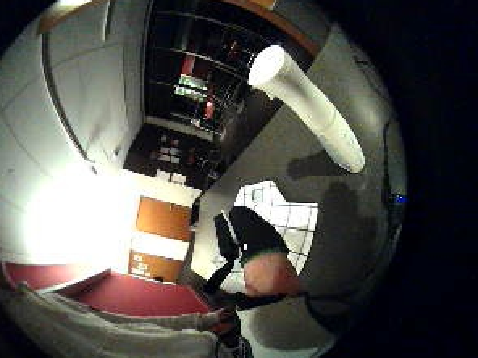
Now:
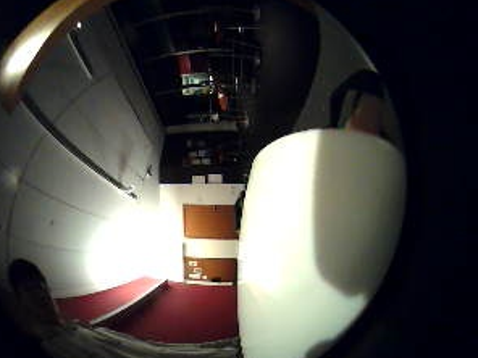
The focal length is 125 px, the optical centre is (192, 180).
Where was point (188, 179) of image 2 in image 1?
[152, 172]
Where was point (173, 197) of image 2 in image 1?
[133, 186]
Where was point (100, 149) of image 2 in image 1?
[80, 111]
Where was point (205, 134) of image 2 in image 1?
[181, 135]
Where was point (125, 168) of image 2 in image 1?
[95, 140]
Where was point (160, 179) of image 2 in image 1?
[124, 164]
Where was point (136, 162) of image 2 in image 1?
[107, 138]
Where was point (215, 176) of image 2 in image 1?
[179, 176]
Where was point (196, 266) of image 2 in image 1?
[140, 261]
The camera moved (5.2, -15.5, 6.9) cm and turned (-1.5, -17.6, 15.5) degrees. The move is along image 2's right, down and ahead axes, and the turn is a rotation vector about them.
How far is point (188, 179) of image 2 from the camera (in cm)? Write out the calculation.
Same point in image 1: (152, 172)
Lens distortion: small
Corrected for the turn = (152, 172) rotated by (1.5, 17.6, -15.5) degrees = (190, 175)
Shift in y = 175 − 179 = -4 px, too small to triangulate
Depth ≈ 429.4 cm
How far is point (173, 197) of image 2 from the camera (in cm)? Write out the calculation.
Same point in image 1: (133, 186)
Lens distortion: small
Corrected for the turn = (133, 186) rotated by (1.5, 17.6, -15.5) degrees = (178, 192)
Shift in x = 178 − 173 = 5 px, too small to triangulate
Depth ≈ 440.0 cm
